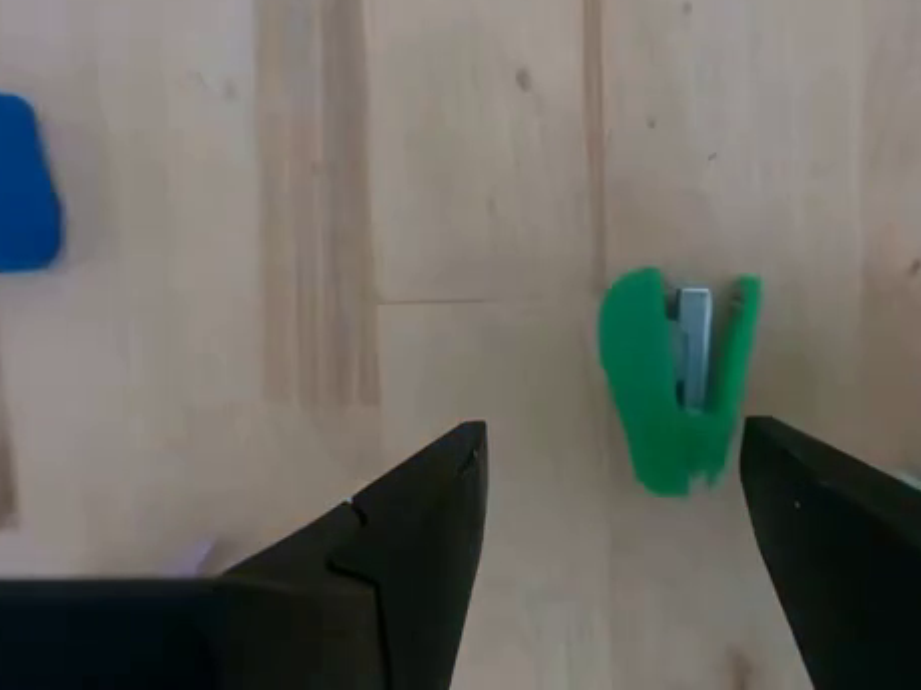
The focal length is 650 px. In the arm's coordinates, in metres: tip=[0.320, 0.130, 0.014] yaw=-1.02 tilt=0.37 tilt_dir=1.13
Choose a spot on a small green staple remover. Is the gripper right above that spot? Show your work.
Small green staple remover: pixel (679, 376)
Going straight down, the gripper lands at: (615, 431)
Gap right in the picture: about 0.011 m
Gap up in the picture: about 0.011 m
Picture right, in the arm's axes = (cos(yaw), sin(yaw)) = (cos(-1.02), sin(-1.02)) = (0.523, -0.852)
Picture up, in the arm's axes = (-sin(yaw), cos(yaw)) = (0.852, 0.523)
Move = gap right * picture right + gap up * picture up = 0.011 * (0.523, -0.852) + 0.011 * (0.852, 0.523) = (0.015, -0.004) m
Goal = tip + move = (0.320, 0.130) + (0.015, -0.004) = (0.335, 0.126) m
Distance to move = sqrt(0.015^2 + (-0.004)^2) = 0.016 m
Lined up (within 0.02 m)? 0.016 < 0.02, so yes
